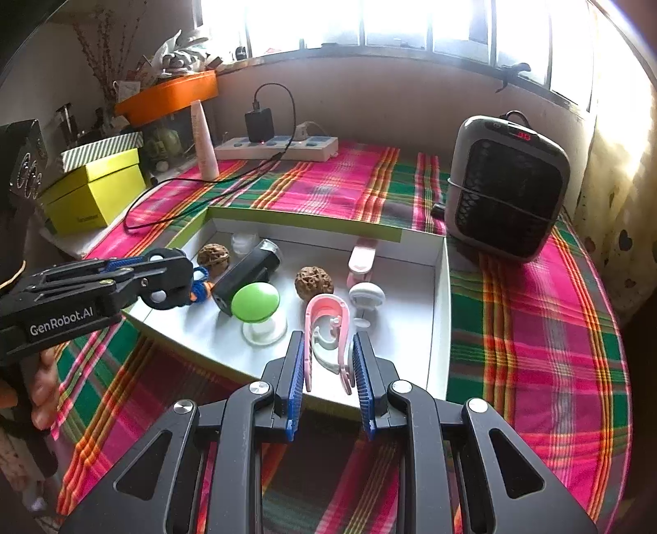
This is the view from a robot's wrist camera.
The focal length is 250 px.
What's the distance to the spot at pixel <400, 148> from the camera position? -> 44.8 centimetres.
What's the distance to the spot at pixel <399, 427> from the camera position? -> 6.5 centimetres.
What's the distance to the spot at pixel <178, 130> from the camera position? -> 44.5 centimetres.
